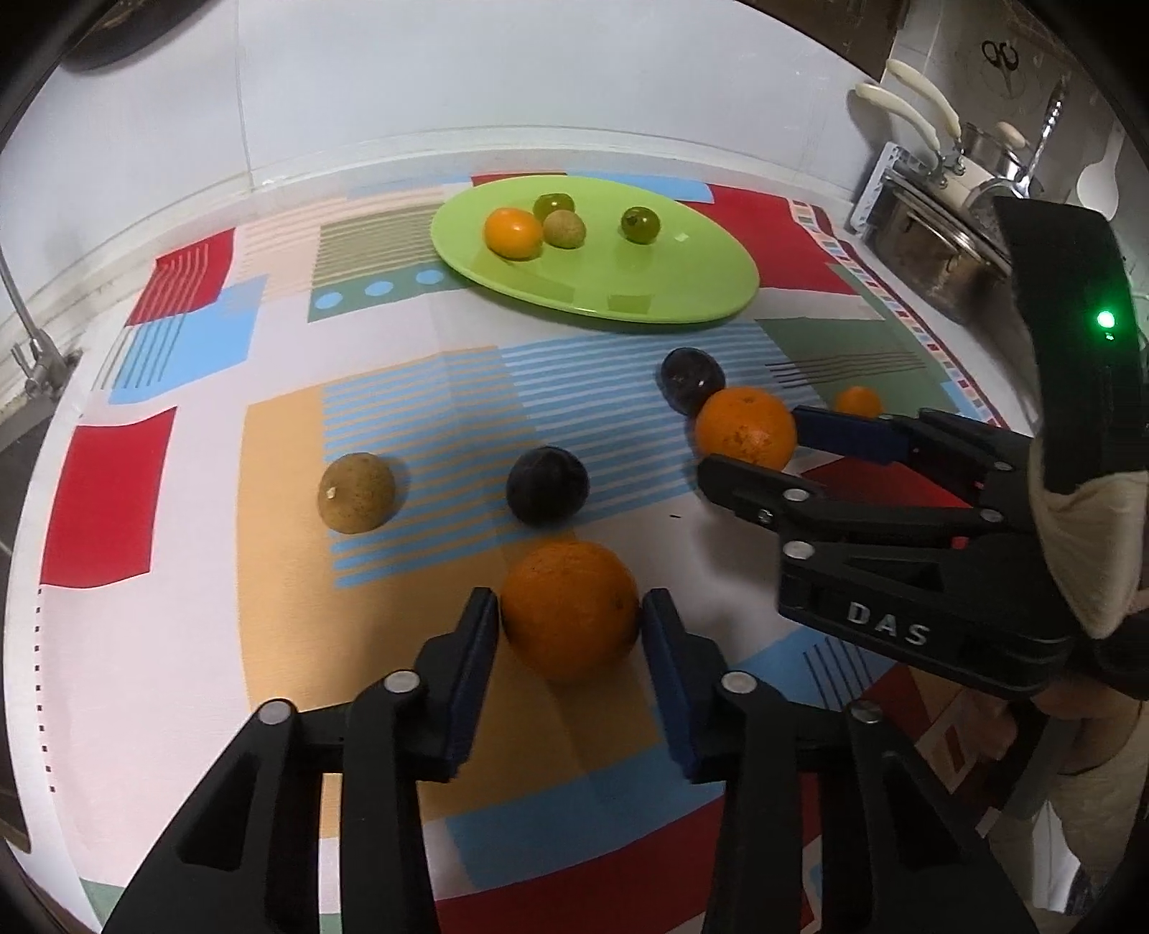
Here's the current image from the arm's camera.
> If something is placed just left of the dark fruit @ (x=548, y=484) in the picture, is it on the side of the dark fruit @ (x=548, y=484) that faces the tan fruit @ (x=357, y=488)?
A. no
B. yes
B. yes
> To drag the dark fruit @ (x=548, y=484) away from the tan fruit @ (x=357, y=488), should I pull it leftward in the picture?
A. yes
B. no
B. no
